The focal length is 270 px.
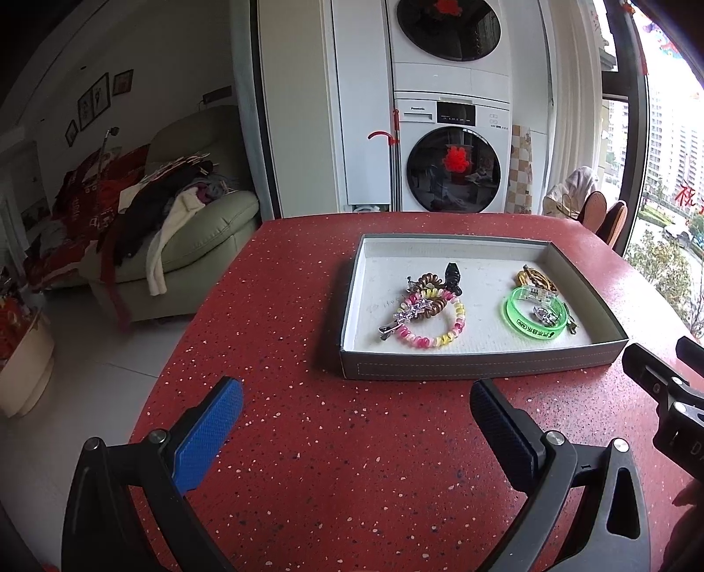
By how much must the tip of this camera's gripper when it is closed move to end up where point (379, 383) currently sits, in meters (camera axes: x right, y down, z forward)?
(0.020, 0.033, 0.086)

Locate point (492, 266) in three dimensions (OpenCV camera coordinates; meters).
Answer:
(0.189, -0.047, 0.339)

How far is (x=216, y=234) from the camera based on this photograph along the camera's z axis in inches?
32.73

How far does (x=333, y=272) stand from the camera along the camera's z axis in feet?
1.176

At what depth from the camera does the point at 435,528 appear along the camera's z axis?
11.8 centimetres

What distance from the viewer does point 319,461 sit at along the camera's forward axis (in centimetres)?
16.5

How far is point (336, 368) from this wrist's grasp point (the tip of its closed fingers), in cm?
10.5

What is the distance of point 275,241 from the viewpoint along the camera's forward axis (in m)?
0.462

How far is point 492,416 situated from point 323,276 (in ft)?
0.965

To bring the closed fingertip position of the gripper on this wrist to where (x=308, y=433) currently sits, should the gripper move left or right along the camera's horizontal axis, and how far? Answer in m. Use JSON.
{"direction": "left", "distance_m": 0.034}

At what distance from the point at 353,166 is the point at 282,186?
41.7 cm

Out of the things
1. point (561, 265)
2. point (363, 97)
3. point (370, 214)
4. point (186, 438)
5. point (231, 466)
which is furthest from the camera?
point (363, 97)

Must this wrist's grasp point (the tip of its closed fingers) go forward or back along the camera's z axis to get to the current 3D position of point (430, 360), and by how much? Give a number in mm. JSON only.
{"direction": "forward", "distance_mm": 62}

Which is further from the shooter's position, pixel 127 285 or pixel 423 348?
pixel 127 285

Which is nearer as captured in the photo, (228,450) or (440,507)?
(440,507)

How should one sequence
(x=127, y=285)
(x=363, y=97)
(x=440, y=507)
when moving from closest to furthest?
(x=440, y=507) < (x=127, y=285) < (x=363, y=97)

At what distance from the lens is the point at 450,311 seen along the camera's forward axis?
273mm

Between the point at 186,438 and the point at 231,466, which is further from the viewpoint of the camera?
the point at 231,466

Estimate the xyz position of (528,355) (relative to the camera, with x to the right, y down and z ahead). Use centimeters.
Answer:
(13.8, 4.4, 18.1)

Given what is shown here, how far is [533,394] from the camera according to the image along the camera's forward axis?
0.185m

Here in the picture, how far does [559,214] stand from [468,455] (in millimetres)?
1182

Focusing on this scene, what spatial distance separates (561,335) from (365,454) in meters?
0.232

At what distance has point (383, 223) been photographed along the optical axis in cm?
48.3

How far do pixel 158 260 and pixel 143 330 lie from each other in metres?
0.583

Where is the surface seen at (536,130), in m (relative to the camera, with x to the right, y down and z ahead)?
(1.042, -0.980, 1.069)

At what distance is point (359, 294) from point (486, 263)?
0.189 meters

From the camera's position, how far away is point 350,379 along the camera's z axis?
0.720ft
